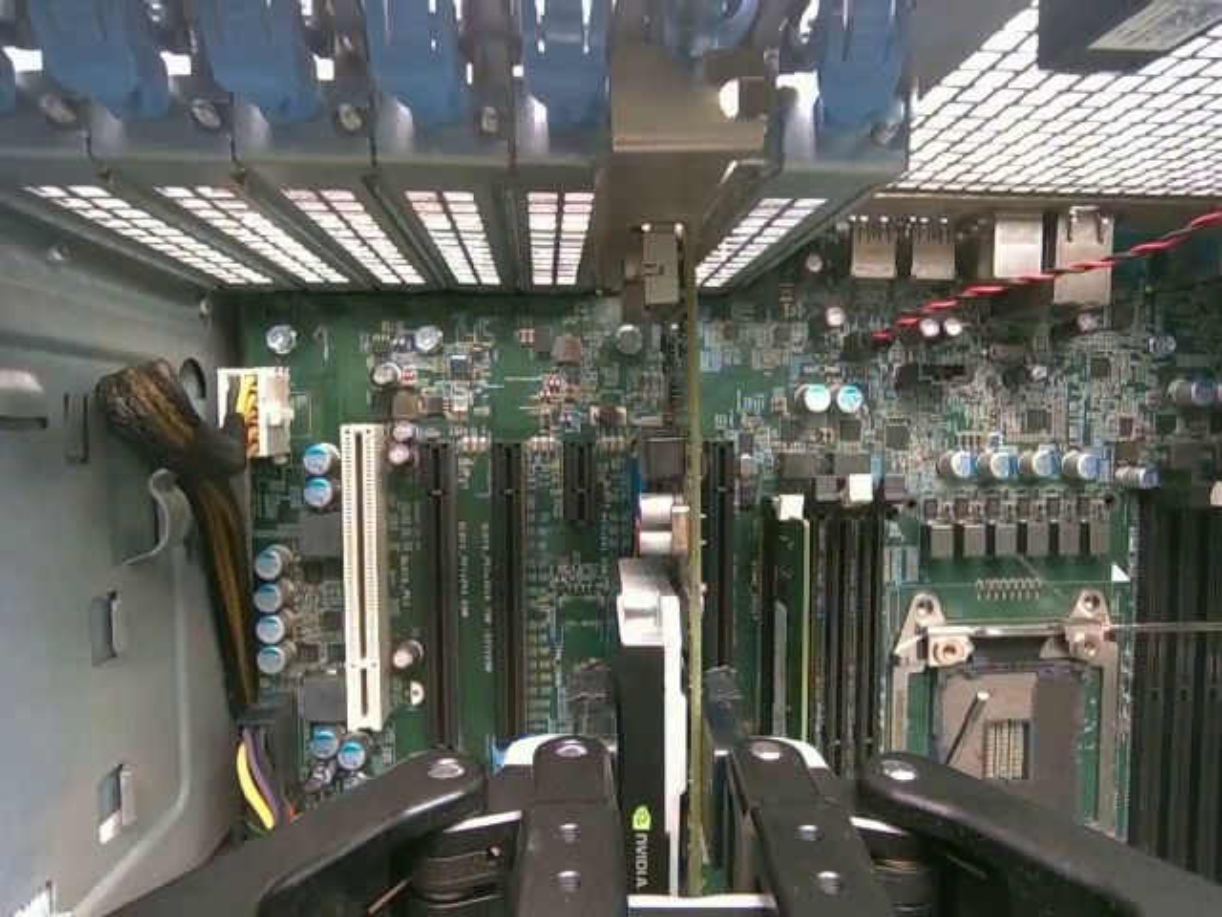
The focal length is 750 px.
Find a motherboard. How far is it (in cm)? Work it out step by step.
Pixel: (927, 491)
Opposite edges: (251, 505), (1140, 538)
Span in pixels = √((1140 - 251)² + (538 - 505)²) = 890 px
True span ≈ 27.6 cm
Depth = focal length · true span / span in pixels = 750 · 27.6 / 890 = 23.3 cm
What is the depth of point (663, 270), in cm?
15.7
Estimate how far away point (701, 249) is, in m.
0.167
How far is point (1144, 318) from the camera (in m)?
0.237
